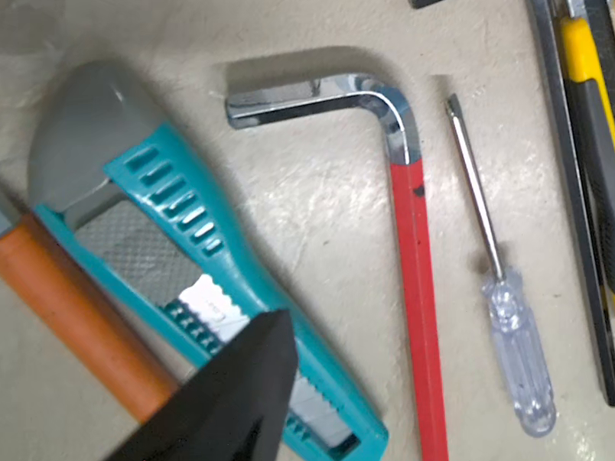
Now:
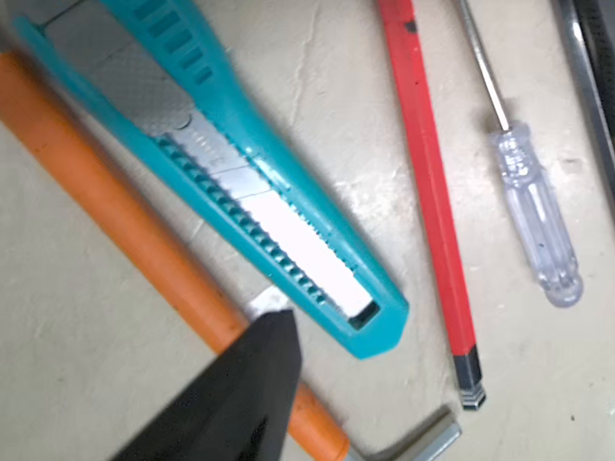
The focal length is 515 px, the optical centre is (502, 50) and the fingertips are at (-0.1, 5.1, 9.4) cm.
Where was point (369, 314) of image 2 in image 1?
[350, 446]
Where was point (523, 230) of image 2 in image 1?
[505, 366]
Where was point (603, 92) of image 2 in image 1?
[599, 249]
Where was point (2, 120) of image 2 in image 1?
[13, 290]
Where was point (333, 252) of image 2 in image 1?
[321, 395]
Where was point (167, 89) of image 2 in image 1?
[178, 265]
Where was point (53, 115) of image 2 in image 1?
[64, 284]
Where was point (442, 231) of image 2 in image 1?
[428, 373]
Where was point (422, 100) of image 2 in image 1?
[423, 257]
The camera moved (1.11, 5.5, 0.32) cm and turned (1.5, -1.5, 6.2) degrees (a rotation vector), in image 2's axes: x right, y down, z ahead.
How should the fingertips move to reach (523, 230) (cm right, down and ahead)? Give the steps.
Match in image 1: (505, 366)
Lens distortion: small
Corrected for the turn = (505, 366) rotated by (-1.5, 1.5, -6.2) degrees = (554, 382)
Parallax in y = 382 − 230 = 152 px
Pixels from centre = 382 − 50 = 332 px
Depth = (focal length × move down − pixels from centre × move ahead) ÷ parallax = (515 × 5.5 − 332 × 0.32) ÷ 152 = (2832.5 − 106.24) ÷ 152 = 2726.26 ÷ 152 = 17.9 cm
Right of the camera ≈ 0.7 cm
Down from the camera ≈ 5.9 cm
From the fingertips = (right, down, depth) − fingertips = (0.7, 5.9, 17.9) − (-0.1, 5.1, 9.4) = (0.8, 0.8, 8.5) cm
Between the fingers? no
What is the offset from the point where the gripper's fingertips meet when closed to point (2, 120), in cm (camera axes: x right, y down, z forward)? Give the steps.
Match in image 1: (13, 290)
Lens distortion: small
Corrected for the turn = (13, 290) rotated by (-1.5, 1.5, -6.2) degrees = (60, 351)
Parallax in y = 351 − 120 = 231 px
Pixels from centre = 351 − 50 = 301 px
Depth = (focal length × move down − pixels from centre × move ahead) ÷ parallax = (515 × 5.5 − 301 × 0.32) ÷ 231 = (2832.5 − 96.32) ÷ 231 = 2736.18 ÷ 231 = 11.8 cm
Right of the camera = (x − centre x) × depth ÷ focal length = (2 − 502) × 11.8 ÷ 515 = -11.5 cm
Down from the camera = (y − centre y) × depth ÷ focal length = (120 − 50) × 11.8 ÷ 515 = 1.6 cm
From the fingertips = (right, down, depth) − fingertips = (-11.5, 1.6, 11.8) − (-0.1, 5.1, 9.4) = (-11.4, -3.5, 2.4) cm
Between the fingers? no
